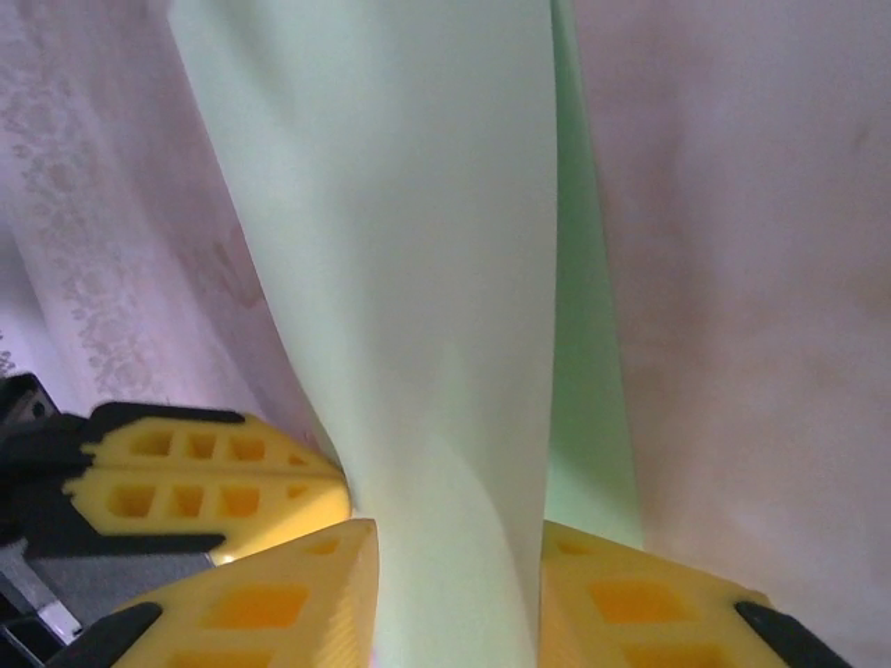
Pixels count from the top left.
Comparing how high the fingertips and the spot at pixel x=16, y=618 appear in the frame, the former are higher.
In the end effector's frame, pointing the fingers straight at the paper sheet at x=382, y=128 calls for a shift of 1.2 centimeters left and 6.4 centimeters up.
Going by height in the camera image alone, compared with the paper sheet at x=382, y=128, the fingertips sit lower.
